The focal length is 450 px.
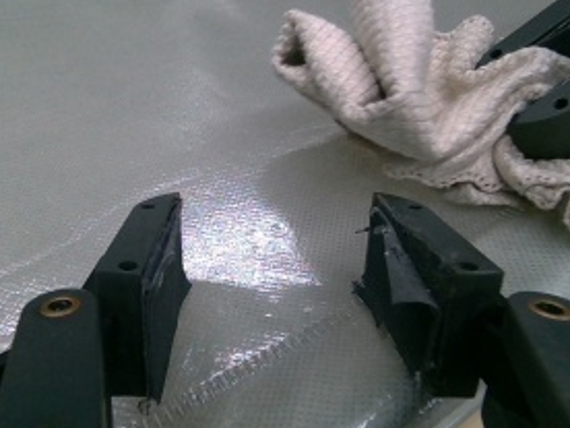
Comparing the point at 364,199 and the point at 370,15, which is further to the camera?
the point at 364,199

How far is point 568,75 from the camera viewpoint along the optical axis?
0.12 metres

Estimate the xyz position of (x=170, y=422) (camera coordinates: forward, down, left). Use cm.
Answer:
(8.9, 4.2, 2.3)

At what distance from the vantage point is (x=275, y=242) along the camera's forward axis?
0.13 meters

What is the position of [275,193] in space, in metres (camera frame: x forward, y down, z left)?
(0.153, -0.007, 0.004)

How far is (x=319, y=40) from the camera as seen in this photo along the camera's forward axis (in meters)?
0.13

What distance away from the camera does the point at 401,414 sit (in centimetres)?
9.5

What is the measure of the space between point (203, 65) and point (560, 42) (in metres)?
0.14

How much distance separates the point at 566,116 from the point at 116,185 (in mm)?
132

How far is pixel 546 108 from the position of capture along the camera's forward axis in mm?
120

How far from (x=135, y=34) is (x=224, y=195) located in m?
0.12

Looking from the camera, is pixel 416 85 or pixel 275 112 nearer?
pixel 416 85

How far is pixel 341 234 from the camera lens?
0.462ft

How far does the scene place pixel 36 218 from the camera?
125mm

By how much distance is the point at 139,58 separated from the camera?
0.655ft

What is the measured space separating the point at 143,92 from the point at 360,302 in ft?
0.43

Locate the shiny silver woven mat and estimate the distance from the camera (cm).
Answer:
(7, 116), 16.7 cm

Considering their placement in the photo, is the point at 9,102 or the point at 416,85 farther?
the point at 9,102
